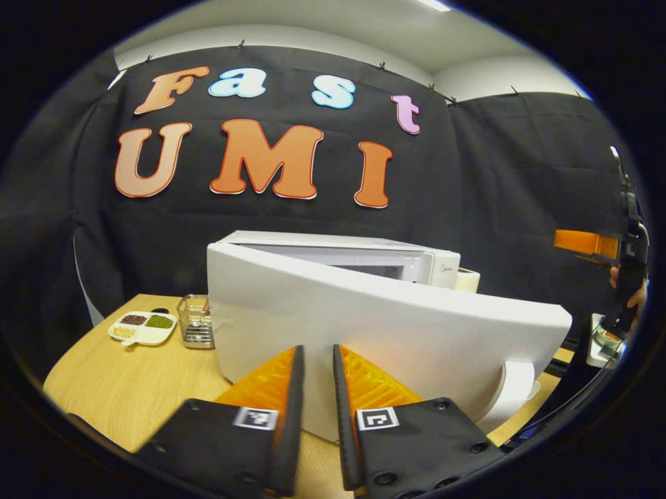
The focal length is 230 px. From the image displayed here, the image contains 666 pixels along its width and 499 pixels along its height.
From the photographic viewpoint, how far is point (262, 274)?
18.0cm

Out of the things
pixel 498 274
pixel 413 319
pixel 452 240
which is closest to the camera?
pixel 413 319

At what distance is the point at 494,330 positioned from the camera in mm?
91

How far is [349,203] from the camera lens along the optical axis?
2.655 ft

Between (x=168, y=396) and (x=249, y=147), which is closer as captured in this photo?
(x=168, y=396)

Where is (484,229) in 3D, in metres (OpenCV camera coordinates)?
(0.726, -0.113, 0.878)

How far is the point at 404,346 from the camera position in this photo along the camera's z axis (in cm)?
11.9

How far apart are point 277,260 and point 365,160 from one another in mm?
762

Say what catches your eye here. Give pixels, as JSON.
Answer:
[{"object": "wood counter", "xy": [102, 388]}]

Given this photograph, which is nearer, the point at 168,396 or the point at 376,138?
the point at 168,396

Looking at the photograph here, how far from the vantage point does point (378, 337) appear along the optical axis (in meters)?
0.13

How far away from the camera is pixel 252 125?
0.62 metres

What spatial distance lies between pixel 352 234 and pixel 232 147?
0.56 metres

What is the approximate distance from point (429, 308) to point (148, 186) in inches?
32.33

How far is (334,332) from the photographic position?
0.14 metres

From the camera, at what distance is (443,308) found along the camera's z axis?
109 mm

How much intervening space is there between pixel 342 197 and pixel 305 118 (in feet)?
1.25

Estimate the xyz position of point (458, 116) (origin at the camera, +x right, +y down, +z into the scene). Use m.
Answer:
(0.747, -0.875, 0.909)
